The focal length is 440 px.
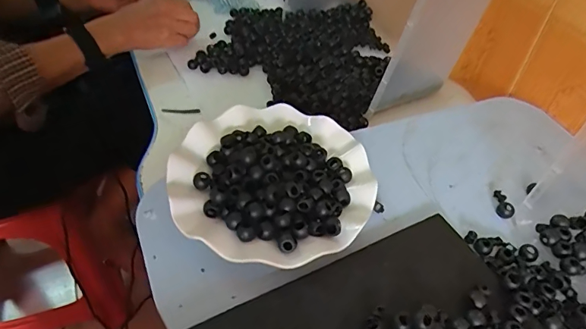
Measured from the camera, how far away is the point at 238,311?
0.323 meters

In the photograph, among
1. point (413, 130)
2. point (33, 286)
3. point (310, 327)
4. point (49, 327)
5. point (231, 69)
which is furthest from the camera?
point (33, 286)

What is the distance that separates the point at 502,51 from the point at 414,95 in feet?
0.450

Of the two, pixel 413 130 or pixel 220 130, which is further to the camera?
pixel 413 130

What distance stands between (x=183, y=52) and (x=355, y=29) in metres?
0.293

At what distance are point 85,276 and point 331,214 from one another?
750 mm

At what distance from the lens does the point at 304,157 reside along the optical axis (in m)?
0.403

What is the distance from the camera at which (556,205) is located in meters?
0.413

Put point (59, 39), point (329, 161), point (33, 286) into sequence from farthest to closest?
point (33, 286) → point (59, 39) → point (329, 161)

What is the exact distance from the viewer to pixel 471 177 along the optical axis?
454 millimetres

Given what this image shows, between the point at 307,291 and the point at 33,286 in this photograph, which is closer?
the point at 307,291

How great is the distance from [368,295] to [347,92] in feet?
1.097

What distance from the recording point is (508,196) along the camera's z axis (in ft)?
1.442

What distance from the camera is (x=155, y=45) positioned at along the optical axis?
25.49 inches

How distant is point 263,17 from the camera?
2.495ft

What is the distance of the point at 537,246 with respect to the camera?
391 mm

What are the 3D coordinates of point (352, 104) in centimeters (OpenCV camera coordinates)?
(8.1, -8.1, 59.6)

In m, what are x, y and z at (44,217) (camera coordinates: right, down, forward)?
(-0.419, 0.089, 0.736)

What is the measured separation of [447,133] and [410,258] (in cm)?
18.8

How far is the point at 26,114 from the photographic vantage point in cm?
54.9

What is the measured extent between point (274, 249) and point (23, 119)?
1.317 ft

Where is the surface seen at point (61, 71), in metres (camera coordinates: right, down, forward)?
(-0.297, -0.119, 0.561)

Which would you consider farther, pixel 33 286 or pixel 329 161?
pixel 33 286
